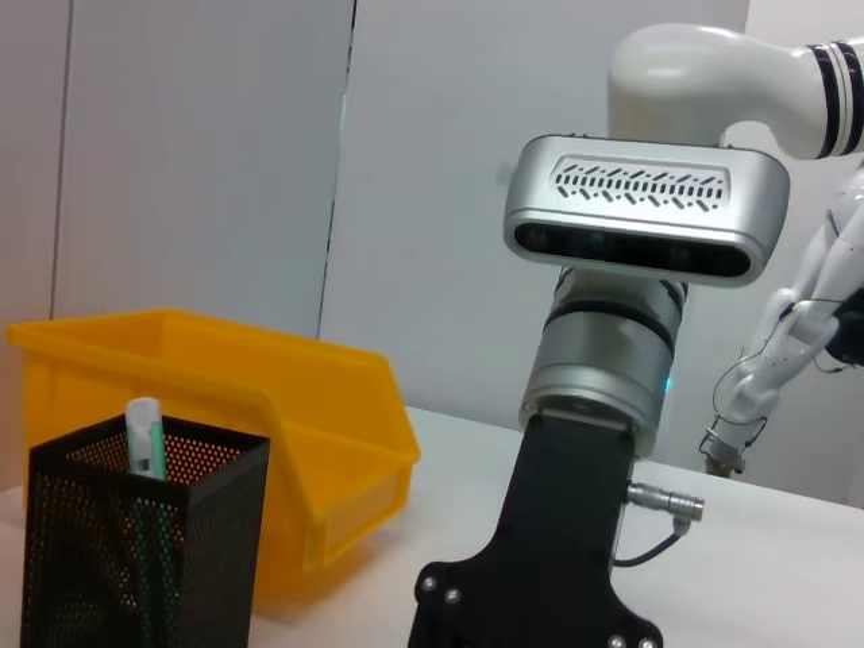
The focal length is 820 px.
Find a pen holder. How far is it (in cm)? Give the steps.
Pixel: (135, 547)
Opposite edges: (25, 524), (260, 535)
Apparent size = sqrt((260 - 25)^2 + (535 - 524)^2) = 235 px
True size: about 9.5 cm
Distance from the camera = focal length * true size / apparent size = 820 * 9.5 / 235 = 33.1 cm
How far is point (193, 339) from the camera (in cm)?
58.9
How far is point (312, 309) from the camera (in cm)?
91.7
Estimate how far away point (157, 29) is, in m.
0.606
